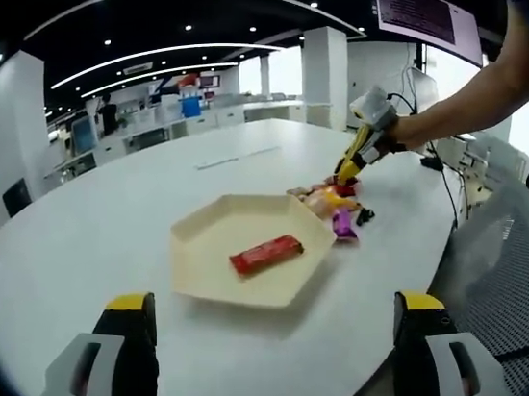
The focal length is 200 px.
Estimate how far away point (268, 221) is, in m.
0.32
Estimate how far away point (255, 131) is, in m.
0.97
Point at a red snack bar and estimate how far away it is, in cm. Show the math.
Position in the image: (282, 248)
Endpoints: (262, 243), (271, 265)
Size in pixels = sqrt((271 - 262)^2 + (265 - 243)^2) = 24 px
Real size: about 2.9 cm
Depth = focal length * real size / size in pixels = 200 * 2.9 / 24 = 24.2 cm
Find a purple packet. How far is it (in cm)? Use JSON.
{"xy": [342, 223], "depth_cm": 28.5}
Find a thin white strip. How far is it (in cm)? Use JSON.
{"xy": [222, 64], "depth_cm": 561.1}
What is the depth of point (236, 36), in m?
3.96
